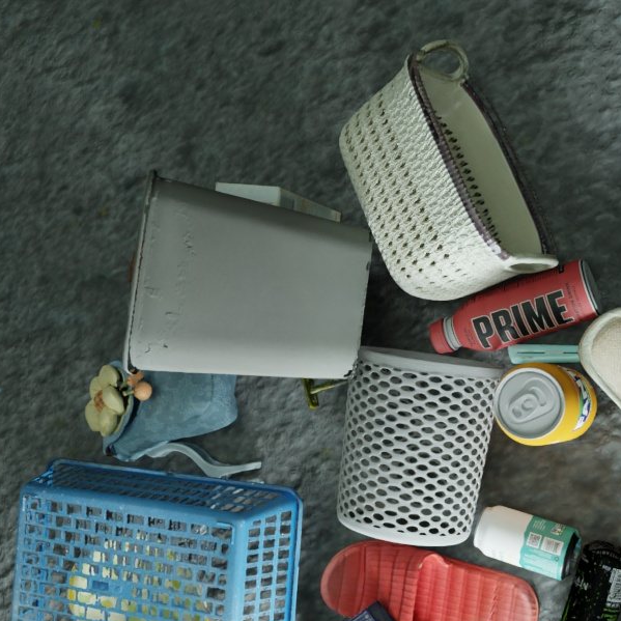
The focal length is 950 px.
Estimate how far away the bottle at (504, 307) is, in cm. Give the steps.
Opposite edges: (430, 339), (595, 285)
Actual size parallel to the image plane ≈ 18.3 cm
Apparent size = √((595 - 430)² + (339 - 285)²) = 174 px
Depth = focal length × actual size / apparent size = 950 × 18.3 / 174 = 99.9 cm
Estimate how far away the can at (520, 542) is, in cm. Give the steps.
Opposite edges: (476, 525), (575, 557)
Actual size parallel to the image plane ≈ 10.7 cm
Apparent size = √((575 - 476)² + (557 - 525)²) = 104 px
Depth = focal length × actual size / apparent size = 950 × 10.7 / 104 = 97.7 cm
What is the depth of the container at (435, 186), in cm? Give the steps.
Opposite edges: (409, 55), (504, 281)
Actual size parallel to the image plane ≈ 25.1 cm
Apparent size = √((504 - 409)² + (281 - 55)²) = 245 px
Depth = focal length × actual size / apparent size = 950 × 25.1 / 245 = 97.3 cm
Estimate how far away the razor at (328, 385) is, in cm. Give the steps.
Opposite edges: (302, 384), (380, 365)
Actual size parallel to the image plane ≈ 9.3 cm
Apparent size = √((380 - 302)² + (384 - 365)²) = 80 px
Depth = focal length × actual size / apparent size = 950 × 9.3 / 80 = 110.4 cm
